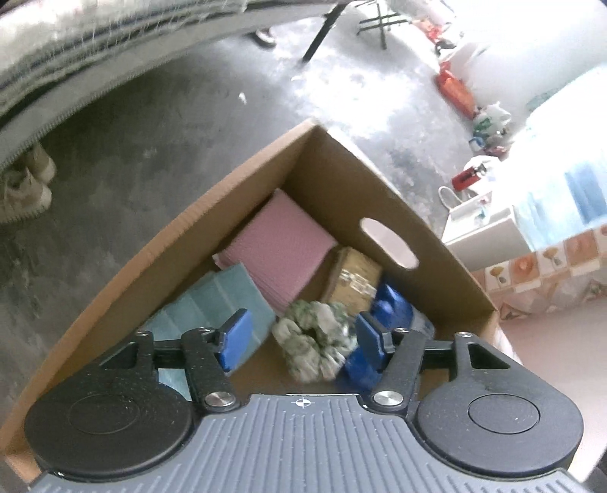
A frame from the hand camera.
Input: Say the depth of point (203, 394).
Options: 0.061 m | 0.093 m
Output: 0.061 m
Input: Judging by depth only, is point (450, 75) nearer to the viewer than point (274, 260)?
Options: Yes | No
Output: No
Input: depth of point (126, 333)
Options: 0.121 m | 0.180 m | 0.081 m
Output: 0.180 m
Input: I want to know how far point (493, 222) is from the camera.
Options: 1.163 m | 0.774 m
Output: 0.774 m
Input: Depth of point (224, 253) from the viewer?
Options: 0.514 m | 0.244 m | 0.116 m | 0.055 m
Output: 0.244 m
